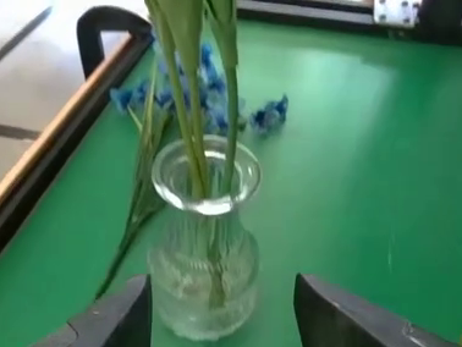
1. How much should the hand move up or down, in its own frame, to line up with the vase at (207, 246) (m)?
Down by 0.025 m
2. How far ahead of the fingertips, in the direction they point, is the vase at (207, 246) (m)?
0.091 m
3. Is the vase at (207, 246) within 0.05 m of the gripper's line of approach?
Yes
